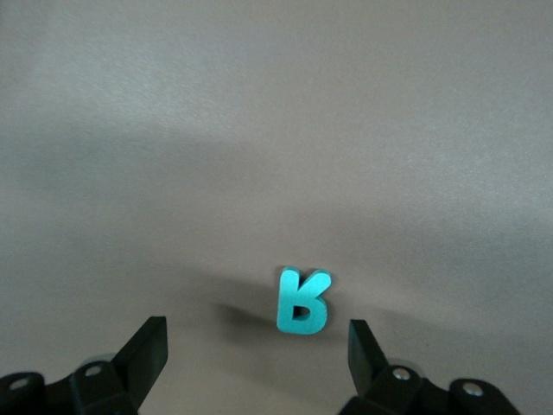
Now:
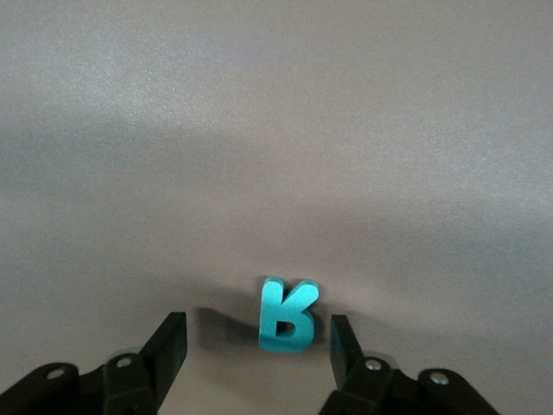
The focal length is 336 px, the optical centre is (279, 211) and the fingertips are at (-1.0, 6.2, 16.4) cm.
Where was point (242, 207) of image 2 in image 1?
[262, 204]
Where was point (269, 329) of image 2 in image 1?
[286, 313]
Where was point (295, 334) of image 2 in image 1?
[309, 317]
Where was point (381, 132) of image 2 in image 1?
[387, 137]
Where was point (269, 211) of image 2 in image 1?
[286, 208]
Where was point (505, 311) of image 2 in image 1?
[503, 300]
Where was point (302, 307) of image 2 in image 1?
[316, 293]
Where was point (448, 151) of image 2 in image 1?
[447, 154]
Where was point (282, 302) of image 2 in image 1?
[298, 289]
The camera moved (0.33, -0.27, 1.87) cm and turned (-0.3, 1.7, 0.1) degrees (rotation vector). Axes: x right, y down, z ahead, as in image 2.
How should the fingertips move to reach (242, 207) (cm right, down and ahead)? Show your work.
In image 1: (262, 204)
Lens distortion: small
Without the rotation = (262, 204) rotated by (0.3, -1.7, -0.1) degrees = (252, 202)
Disparity in x = 252 - 242 = 10 px
Pixels from centre = 252 - 279 = -27 px
Depth = (focal length × move right - pixels from centre × move ahead) / disparity = (336 × 0.33 - (-27) × 1.87) / 10 = (110.88 - (-50.49)) / 10 = 161.37 / 10 = 16.1 cm
Right of the camera = (x - centre x) × depth / focal length = (242 - 279) × 16.1 / 336 = -1.8 cm
Down from the camera = (y - centre y) × depth / focal length = (207 - 211) × 16.1 / 336 = -0.2 cm
From the fingertips = (right, down, depth) - fingertips = (-1.8, -0.2, 16.1) - (-1.0, 6.2, 16.4) = (-0.8, -6.4, -0.3) cm
Between the fingers? no
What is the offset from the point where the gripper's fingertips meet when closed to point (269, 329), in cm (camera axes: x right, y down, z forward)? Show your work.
In image 1: (286, 313)
Lens distortion: small
Without the rotation = (286, 313) rotated by (0.3, -1.7, -0.1) degrees = (276, 311)
Disparity in y = 311 - 329 = -18 px
Pixels from centre = 311 - 211 = 100 px
Depth = (focal length × move down - pixels from centre × move ahead) / disparity = (336 × (-0.27) - 100 × 1.87) / (-18) = (-90.72 - 187) / (-18) = -277.72 / (-18) = 15.4 cm
Right of the camera = (x - centre x) × depth / focal length = (269 - 279) × 15.4 / 336 = -0.5 cm
Down from the camera = (y - centre y) × depth / focal length = (329 - 211) × 15.4 / 336 = 5.4 cm
From the fingertips = (right, down, depth) - fingertips = (-0.5, 5.4, 15.4) - (-1.0, 6.2, 16.4) = (0.5, -0.8, -1.0) cm
Between the fingers? yes
